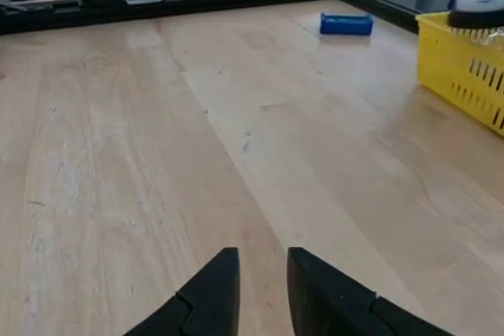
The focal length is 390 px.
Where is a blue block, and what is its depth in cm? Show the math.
Pixel: (348, 24)
Opposite edges: (320, 24), (372, 24)
Size in the image = 372 - 320 = 52 px
Physical size ~ 6.2 cm
Depth = focal length * physical size / size in the image = 390 * 6.2 / 52 = 46.5 cm
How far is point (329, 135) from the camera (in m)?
0.297
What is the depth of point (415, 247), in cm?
20.8
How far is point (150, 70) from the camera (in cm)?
40.3
